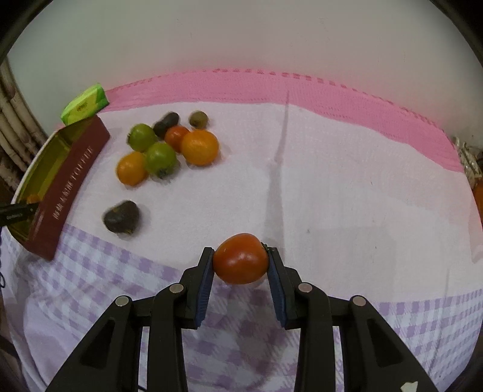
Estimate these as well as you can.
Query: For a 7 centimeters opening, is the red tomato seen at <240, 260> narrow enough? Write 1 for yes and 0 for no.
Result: 1
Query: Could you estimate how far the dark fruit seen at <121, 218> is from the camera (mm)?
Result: 140 millimeters
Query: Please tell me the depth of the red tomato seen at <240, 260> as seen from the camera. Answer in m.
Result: 0.101 meters
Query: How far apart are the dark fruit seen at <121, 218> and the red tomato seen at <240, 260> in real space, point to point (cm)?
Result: 11.3 centimeters
